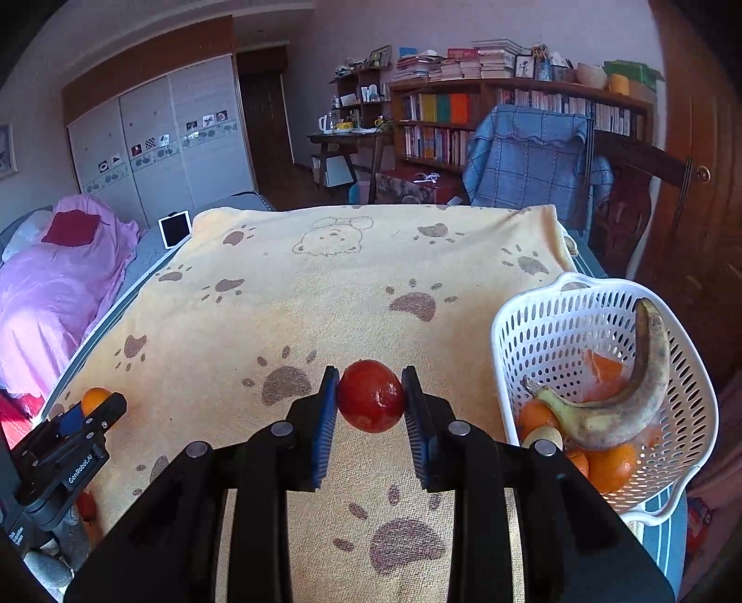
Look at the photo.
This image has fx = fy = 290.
What's the spatial distance between the glossy red tomato located at (x=369, y=392) and the white perforated plastic basket located at (x=542, y=329) (millimeters)? Answer: about 163 mm
is the glossy red tomato located at (x=369, y=392) over 50 mm wide Answer: nope
Estimate the distance from the camera to the white perforated plastic basket. I need it in millimeters. Answer: about 195 mm
